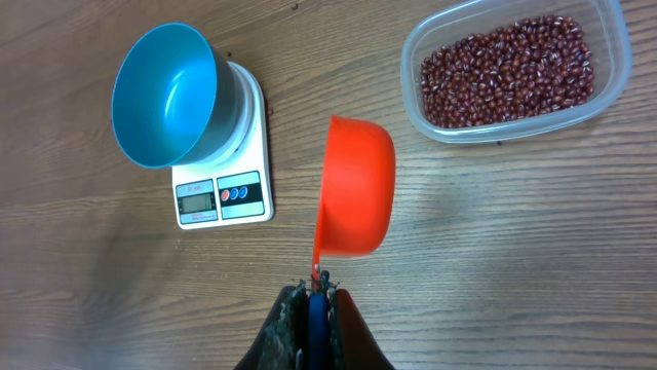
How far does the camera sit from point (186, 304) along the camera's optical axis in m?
0.464

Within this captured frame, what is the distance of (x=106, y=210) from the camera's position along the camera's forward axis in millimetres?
551

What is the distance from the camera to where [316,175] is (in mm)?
400

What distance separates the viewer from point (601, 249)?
28.4 cm

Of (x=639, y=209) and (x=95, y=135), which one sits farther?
(x=95, y=135)

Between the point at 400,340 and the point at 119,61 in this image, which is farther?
the point at 119,61

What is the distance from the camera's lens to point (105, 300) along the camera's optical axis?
531mm

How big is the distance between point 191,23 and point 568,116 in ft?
1.674

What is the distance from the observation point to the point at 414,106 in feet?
0.950

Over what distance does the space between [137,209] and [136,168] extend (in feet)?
0.216

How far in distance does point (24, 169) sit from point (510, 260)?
864 millimetres

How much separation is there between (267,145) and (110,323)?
1.277 feet

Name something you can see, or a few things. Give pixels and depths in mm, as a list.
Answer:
- tub (616, 62): 238 mm

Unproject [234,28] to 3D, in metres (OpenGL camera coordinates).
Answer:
(-0.130, 0.222, -0.474)

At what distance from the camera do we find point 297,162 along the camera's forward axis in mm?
413

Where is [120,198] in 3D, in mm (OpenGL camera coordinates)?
(-334, -25, -539)

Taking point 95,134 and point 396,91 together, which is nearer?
point 396,91

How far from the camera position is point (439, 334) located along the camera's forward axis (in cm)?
33.0
